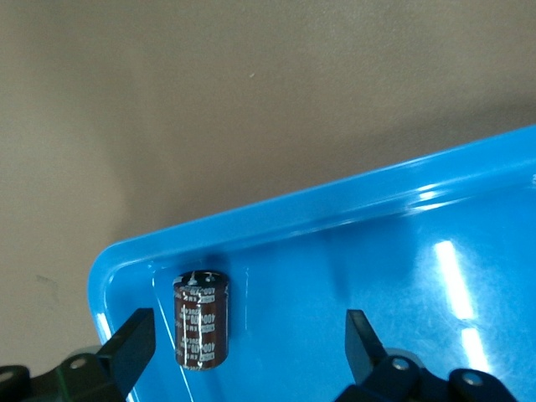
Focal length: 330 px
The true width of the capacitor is 3 centimeters.
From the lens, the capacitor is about 17 centimeters away.
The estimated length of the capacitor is 5 centimeters.
